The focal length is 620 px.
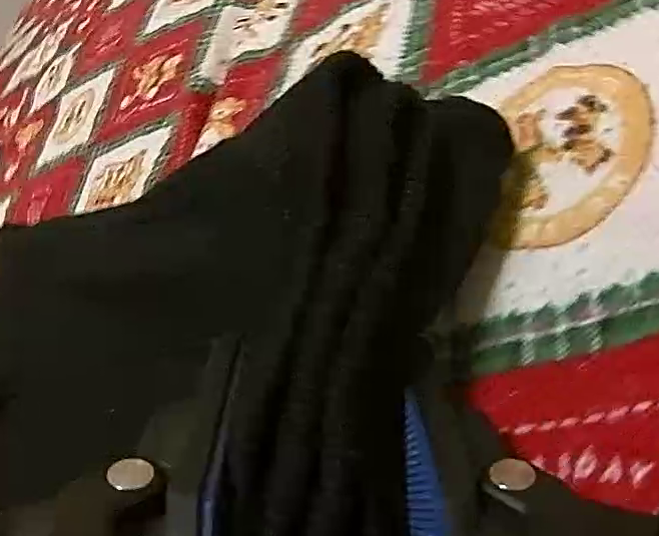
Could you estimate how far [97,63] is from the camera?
1.521 feet

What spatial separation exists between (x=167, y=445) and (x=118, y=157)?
11.98 inches

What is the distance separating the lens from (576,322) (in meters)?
0.111

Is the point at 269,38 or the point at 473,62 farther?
the point at 269,38

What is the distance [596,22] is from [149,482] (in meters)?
0.150

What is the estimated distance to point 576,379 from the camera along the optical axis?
10.6 cm

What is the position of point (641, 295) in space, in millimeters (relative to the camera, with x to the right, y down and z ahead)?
(58, 6, 104)

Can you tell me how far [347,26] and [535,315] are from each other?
183 mm

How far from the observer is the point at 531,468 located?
0.262 ft

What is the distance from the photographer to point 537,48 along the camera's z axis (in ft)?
0.513

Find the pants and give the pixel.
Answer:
(356, 225)

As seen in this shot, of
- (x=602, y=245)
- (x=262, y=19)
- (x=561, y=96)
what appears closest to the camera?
(x=602, y=245)

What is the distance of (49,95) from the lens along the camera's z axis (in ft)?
1.700

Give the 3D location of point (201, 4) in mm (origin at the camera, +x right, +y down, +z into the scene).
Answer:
(-93, -191, 413)

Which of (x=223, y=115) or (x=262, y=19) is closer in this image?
(x=223, y=115)

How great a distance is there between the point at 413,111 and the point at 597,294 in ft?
0.214

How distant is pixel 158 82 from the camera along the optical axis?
0.382 metres

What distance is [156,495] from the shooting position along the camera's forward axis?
75mm
